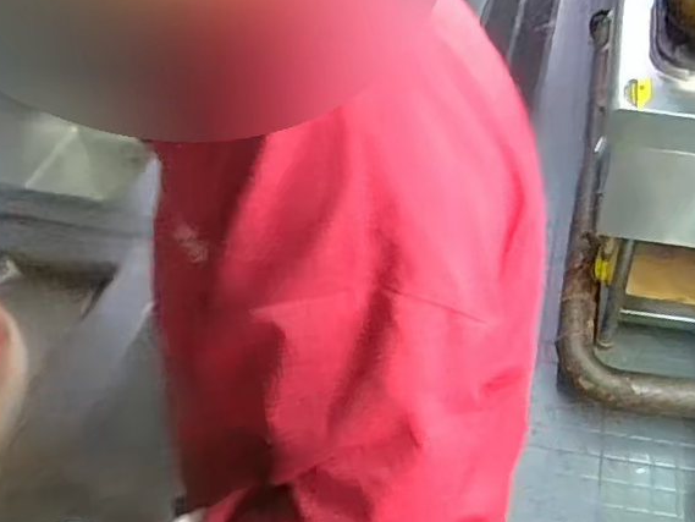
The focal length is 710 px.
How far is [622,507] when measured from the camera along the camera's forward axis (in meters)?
1.522

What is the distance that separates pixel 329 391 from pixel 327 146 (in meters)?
0.120

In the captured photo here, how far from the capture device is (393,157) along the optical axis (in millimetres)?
328

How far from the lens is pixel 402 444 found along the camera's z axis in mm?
359

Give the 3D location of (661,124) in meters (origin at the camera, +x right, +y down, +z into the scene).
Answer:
(0.863, -0.378, 1.819)

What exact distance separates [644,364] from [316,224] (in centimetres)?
156.3

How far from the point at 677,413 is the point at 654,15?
880 millimetres

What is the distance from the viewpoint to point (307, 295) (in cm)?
34.5

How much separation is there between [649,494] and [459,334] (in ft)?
4.659

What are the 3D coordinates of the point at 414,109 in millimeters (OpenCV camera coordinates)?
(33, -71, 333)

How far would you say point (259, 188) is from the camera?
33.8 centimetres

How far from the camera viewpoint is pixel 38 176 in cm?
147.2

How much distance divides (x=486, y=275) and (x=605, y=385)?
133.8 centimetres

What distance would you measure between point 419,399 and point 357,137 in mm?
128

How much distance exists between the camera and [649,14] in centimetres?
136.5

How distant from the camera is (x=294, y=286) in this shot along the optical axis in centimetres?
34.5

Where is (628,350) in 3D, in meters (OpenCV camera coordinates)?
(0.709, 0.226, 1.682)

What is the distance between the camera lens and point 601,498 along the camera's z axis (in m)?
1.547
